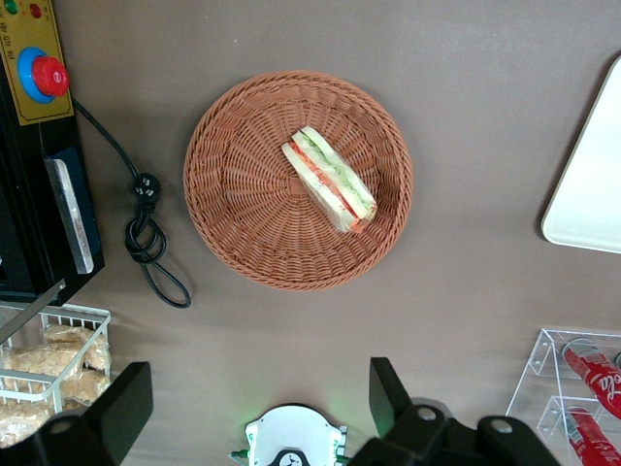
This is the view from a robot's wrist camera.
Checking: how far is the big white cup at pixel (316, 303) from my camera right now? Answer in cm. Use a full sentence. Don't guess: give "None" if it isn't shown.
None
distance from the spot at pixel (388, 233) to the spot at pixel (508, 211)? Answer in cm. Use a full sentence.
Measured point to point, the spot at pixel (388, 233) and the spot at pixel (508, 211) are 19.2 cm apart.
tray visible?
yes
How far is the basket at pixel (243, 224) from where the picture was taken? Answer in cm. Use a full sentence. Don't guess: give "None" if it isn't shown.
Looking through the camera, the basket at pixel (243, 224) is about 54.8 cm away.
